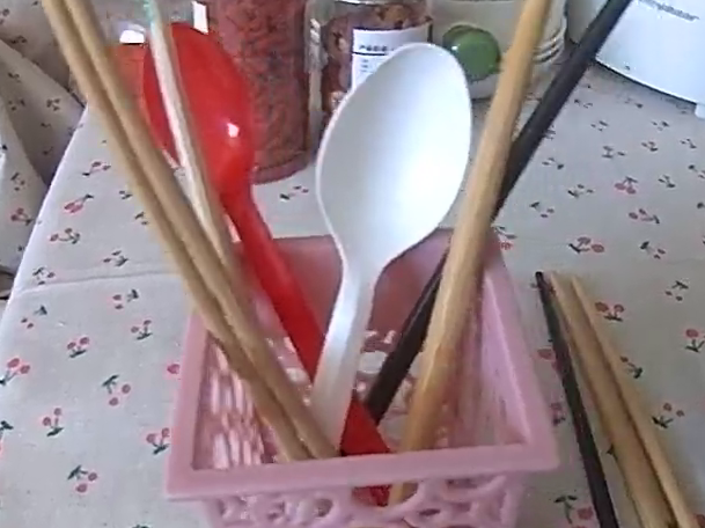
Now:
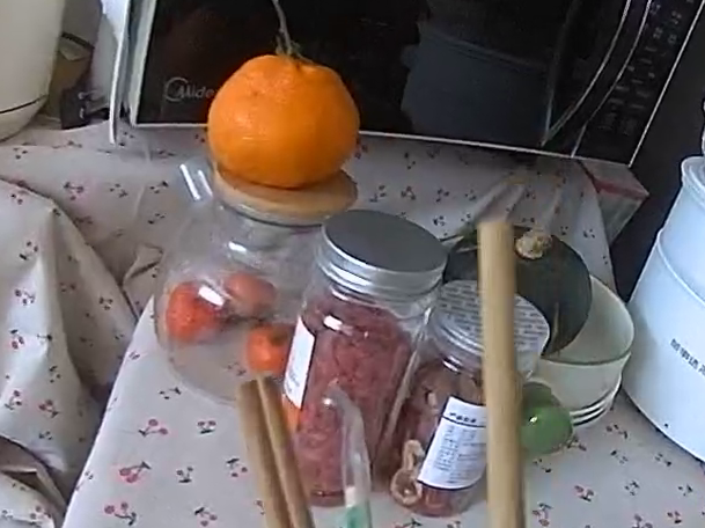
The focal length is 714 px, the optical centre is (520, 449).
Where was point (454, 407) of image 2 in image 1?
[361, 38]
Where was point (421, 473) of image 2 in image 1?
hidden
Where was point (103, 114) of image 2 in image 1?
out of view
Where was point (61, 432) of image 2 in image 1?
hidden
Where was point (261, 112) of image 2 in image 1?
out of view
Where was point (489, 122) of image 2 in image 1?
out of view
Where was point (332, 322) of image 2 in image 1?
out of view
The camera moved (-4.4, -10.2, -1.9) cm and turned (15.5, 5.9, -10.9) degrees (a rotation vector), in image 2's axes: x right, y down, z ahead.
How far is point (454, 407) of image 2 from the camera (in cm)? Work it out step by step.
In image 1: (361, 38)
Lens distortion: too large to triangulate
Depth by eye ≈ 34.3 cm
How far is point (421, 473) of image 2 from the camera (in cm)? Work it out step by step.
In image 1: hidden, so can't triangulate
Depth by eye ≈ 37.2 cm
